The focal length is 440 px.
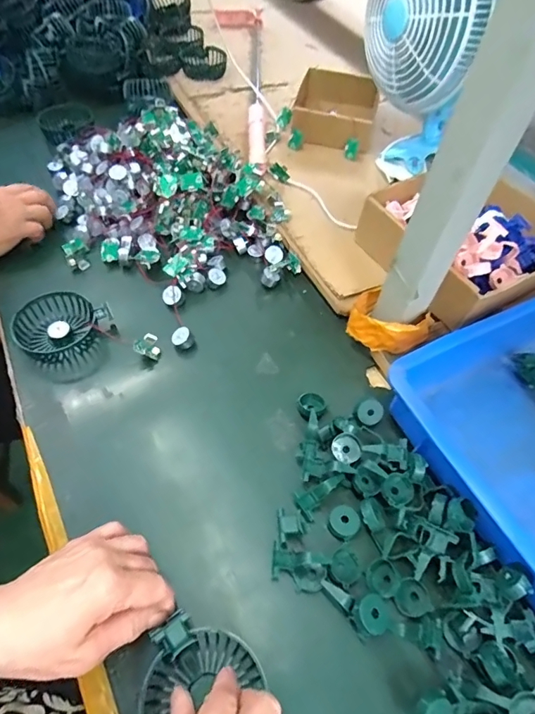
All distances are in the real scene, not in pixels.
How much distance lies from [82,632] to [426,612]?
263 millimetres

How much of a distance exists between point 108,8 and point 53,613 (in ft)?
3.286

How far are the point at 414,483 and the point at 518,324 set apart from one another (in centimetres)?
22.1

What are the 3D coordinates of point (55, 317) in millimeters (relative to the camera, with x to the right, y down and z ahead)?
(-253, -47, 524)

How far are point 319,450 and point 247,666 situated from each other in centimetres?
19.0

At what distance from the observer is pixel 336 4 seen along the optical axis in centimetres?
114.2

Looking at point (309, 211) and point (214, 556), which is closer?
point (214, 556)

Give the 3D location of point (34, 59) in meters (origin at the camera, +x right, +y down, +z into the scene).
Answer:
(-0.403, -0.514, 0.760)

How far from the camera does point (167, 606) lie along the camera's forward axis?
1.098 feet

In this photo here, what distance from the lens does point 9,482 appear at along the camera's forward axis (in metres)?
1.025

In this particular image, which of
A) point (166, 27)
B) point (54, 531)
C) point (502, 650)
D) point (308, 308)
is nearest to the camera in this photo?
point (502, 650)

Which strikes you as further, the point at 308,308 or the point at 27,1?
the point at 27,1

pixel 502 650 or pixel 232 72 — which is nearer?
pixel 502 650

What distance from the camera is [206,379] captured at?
1.645ft

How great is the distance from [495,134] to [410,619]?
1.254ft

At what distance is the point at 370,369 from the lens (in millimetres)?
506

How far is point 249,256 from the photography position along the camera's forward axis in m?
0.603

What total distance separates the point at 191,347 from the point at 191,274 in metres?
0.098

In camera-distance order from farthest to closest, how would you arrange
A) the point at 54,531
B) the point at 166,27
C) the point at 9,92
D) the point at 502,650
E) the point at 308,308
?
the point at 166,27 > the point at 9,92 > the point at 308,308 > the point at 54,531 > the point at 502,650

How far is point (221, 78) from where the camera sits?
2.743 feet

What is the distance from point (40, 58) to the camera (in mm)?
766

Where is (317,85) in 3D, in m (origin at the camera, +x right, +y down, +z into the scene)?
(0.090, -0.487, 0.789)

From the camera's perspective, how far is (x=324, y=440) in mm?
442
